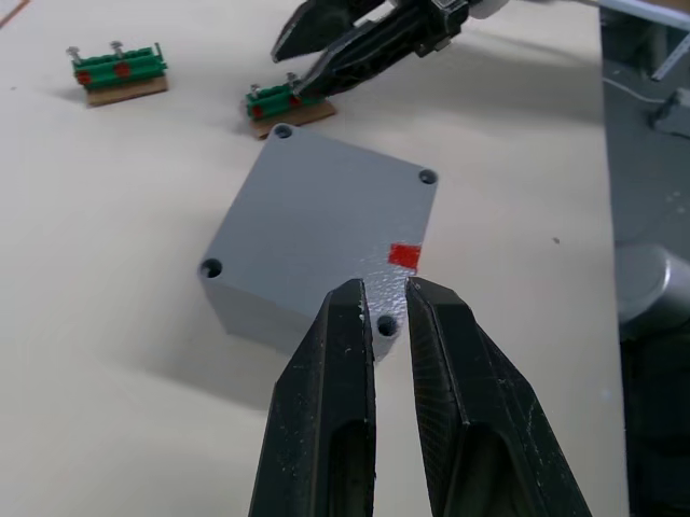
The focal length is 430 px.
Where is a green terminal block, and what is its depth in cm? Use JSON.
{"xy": [266, 102], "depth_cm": 22.9}
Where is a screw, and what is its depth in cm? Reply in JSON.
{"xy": [72, 51], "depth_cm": 22.0}
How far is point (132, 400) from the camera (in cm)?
16.8
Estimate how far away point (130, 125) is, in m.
0.235
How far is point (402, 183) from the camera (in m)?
0.166
